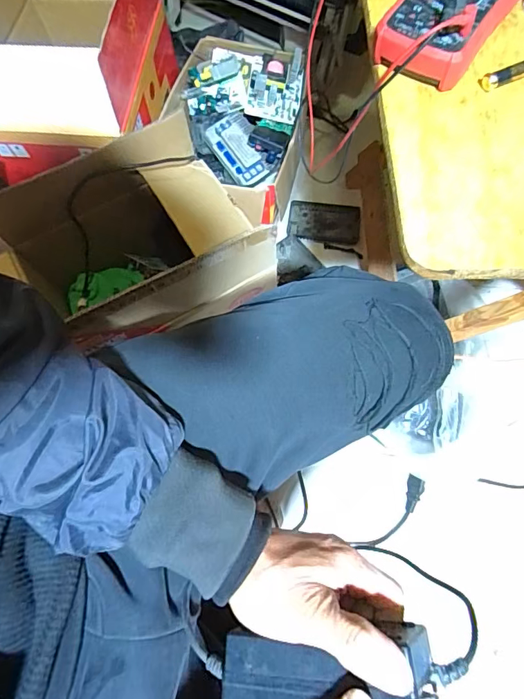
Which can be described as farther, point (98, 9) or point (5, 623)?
point (98, 9)

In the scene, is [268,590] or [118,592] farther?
[118,592]

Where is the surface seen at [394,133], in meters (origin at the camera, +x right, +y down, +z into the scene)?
(0.116, -0.191, 0.368)

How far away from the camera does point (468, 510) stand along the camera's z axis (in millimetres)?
764

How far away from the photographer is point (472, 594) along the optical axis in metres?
0.724

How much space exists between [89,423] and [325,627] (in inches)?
7.46

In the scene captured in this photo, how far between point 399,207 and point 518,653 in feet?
2.371

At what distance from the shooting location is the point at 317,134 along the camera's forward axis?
3.523 feet

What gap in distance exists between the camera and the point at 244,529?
0.319 meters

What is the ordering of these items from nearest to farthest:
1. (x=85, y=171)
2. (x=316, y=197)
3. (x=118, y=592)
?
(x=118, y=592) → (x=85, y=171) → (x=316, y=197)

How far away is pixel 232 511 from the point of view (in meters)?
0.321

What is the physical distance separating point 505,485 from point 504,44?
67.6 centimetres

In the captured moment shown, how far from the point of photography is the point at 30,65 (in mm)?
700

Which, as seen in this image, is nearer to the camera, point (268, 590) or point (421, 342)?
point (268, 590)

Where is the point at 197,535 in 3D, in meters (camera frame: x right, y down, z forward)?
(-0.041, 0.119, 0.307)

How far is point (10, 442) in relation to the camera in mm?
294

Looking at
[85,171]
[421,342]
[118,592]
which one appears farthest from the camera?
[85,171]

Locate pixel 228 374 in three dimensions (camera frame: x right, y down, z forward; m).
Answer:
(-0.027, 0.018, 0.364)

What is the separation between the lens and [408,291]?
39.6cm

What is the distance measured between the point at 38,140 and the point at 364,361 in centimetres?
70.6

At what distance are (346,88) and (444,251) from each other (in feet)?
3.027

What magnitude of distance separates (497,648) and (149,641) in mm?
607

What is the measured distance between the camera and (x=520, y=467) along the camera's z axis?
0.805m
